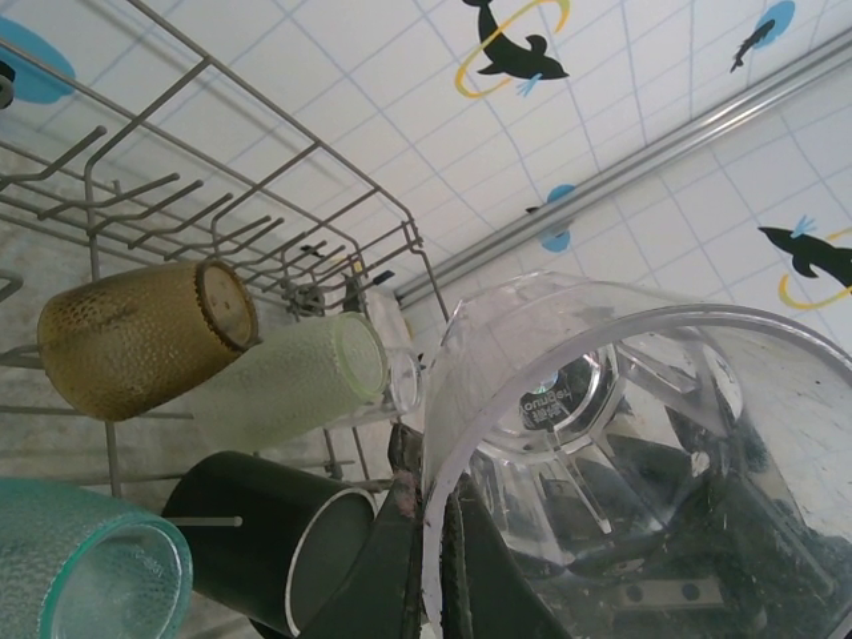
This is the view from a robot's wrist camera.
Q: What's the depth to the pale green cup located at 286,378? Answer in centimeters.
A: 31.9 centimeters
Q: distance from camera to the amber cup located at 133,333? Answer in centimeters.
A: 23.6 centimeters
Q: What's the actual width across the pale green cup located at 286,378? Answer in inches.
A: 2.7 inches
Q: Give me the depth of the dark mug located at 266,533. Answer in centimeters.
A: 25.8 centimeters
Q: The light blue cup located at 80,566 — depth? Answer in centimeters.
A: 16.4 centimeters
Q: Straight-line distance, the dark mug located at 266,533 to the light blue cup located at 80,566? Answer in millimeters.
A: 103 millimeters
